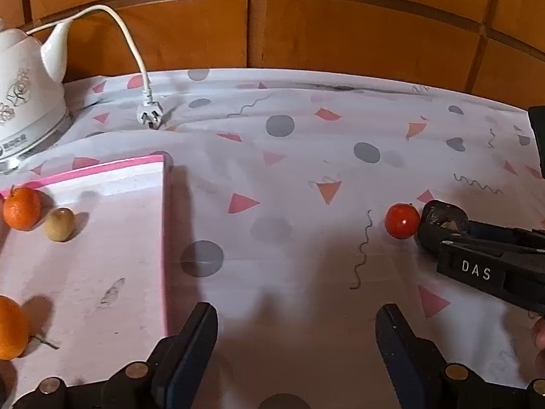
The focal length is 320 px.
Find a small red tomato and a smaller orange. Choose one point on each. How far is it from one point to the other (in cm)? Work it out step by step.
Small red tomato: pixel (401, 219), depth ≈ 24.0 cm
Smaller orange: pixel (25, 198), depth ≈ 19.5 cm
Offset across the image ≈ 31.4 cm
Depth offset = 24.0 - 19.5 = 4.5 cm
Distance = √(offset across the image² + depth offset²) = √(31.4² + 4.5²) = 31.7 cm
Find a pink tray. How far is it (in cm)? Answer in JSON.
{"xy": [91, 293], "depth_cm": 17.7}
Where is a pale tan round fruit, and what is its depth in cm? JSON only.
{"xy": [59, 224], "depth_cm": 19.4}
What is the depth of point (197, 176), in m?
0.271
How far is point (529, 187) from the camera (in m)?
0.339
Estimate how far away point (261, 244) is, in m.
0.227
